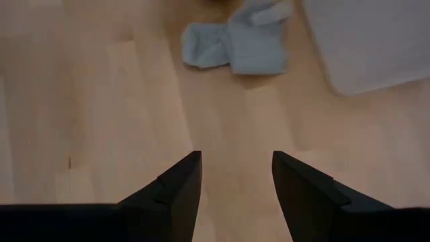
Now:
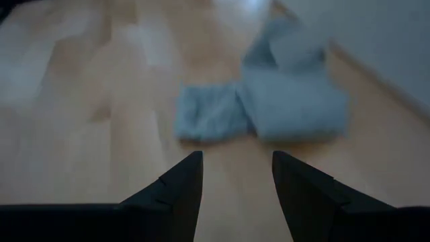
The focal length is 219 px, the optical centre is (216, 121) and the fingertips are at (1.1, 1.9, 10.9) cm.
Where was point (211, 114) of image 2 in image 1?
[207, 53]
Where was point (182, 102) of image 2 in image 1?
[187, 38]
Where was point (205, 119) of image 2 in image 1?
[202, 56]
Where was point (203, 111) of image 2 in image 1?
[200, 47]
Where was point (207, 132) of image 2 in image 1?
[203, 64]
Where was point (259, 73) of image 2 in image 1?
[241, 29]
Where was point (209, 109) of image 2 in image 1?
[205, 46]
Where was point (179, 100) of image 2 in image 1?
[185, 35]
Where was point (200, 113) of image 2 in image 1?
[199, 48]
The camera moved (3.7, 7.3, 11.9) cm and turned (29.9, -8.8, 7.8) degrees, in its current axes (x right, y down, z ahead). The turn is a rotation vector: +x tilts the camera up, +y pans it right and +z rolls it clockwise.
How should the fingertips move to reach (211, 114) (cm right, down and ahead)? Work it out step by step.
Match in image 1: (207, 53)
Lens distortion: small
Corrected for the turn = (207, 53) rotated by (-29.9, 8.8, -7.8) degrees = (240, 169)
Parallax in y = 169 - 114 = 55 px
Pixels from centre = 169 - 121 = 48 px
Depth = (focal length · move down - pixels from centre · move ahead) / parallax = (219 · 7.3 - 48 · 11.9) / 55 = (1598.7 - 571.2) / 55 = 1027.5 / 55 = 18.7 cm
Right of the camera = (x - centre x) · depth / focal length = (211 - 216) · 18.7 / 219 = -0.4 cm
Down from the camera = (y - centre y) · depth / focal length = (114 - 121) · 18.7 / 219 = -0.6 cm
Offset = (right, down, depth) - fingertips = (-0.4, -0.6, 18.7) - (1.1, 1.9, 10.9) = (-1.5, -2.5, 7.8) cm
Would the fingertips close on that exact spot? no
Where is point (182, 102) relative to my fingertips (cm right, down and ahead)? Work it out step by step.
Match in image 1: (187, 38)
Lens distortion: small
Corrected for the turn = (187, 38) rotated by (-29.9, 8.8, -7.8) degrees = (219, 158)
Parallax in y = 158 - 102 = 56 px
Pixels from centre = 158 - 121 = 37 px
Depth = (focal length · move down - pixels from centre · move ahead) / parallax = (219 · 7.3 - 37 · 11.9) / 56 = (1598.7 - 440.3) / 56 = 1158.4 / 56 = 20.7 cm
Right of the camera = (x - centre x) · depth / focal length = (182 - 216) · 20.7 / 219 = -3.2 cm
Down from the camera = (y - centre y) · depth / focal length = (102 - 121) · 20.7 / 219 = -1.8 cm
Offset = (right, down, depth) - fingertips = (-3.2, -1.8, 20.7) - (1.1, 1.9, 10.9) = (-4.3, -3.7, 9.8) cm
Would the fingertips close on that exact spot? no
